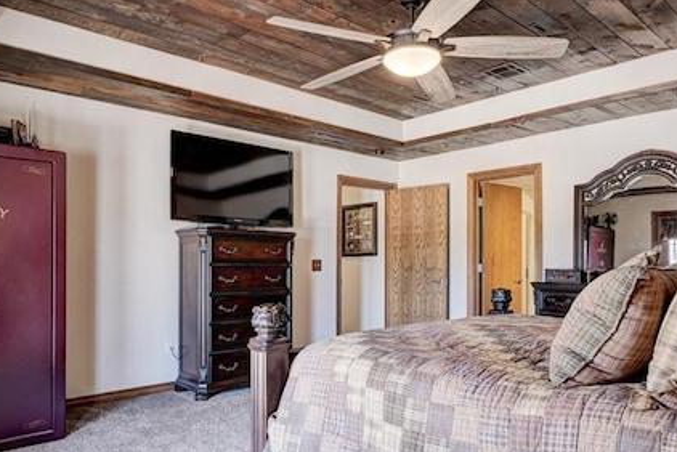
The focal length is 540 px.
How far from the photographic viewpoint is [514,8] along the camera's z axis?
3163 millimetres

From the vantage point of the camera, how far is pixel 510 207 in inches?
239

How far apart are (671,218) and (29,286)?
448 centimetres

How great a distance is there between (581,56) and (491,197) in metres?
2.06

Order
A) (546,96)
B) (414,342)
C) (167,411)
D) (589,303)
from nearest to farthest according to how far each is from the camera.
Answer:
(589,303)
(414,342)
(167,411)
(546,96)

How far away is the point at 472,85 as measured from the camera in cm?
447

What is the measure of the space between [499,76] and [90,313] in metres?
3.55

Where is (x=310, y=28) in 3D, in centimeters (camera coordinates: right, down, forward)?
(-13, -96, 272)

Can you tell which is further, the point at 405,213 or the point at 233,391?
the point at 405,213

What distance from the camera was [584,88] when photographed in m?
4.11

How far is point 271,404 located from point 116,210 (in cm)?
260

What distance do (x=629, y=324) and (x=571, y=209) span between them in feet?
12.0

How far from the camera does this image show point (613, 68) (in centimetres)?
396

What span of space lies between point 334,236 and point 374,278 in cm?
98

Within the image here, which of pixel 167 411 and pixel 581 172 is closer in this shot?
pixel 167 411

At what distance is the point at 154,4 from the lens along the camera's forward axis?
3.21 meters

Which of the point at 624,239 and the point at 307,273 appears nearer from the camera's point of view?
the point at 624,239

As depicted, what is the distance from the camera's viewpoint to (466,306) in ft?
17.9

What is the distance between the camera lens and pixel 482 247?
5.54m

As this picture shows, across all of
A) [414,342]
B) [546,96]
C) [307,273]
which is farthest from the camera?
[307,273]

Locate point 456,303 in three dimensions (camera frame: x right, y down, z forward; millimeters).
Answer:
(1234, 816, 5524)

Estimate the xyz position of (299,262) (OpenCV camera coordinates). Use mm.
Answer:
(-377, 360, 5260)

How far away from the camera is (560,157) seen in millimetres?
4818
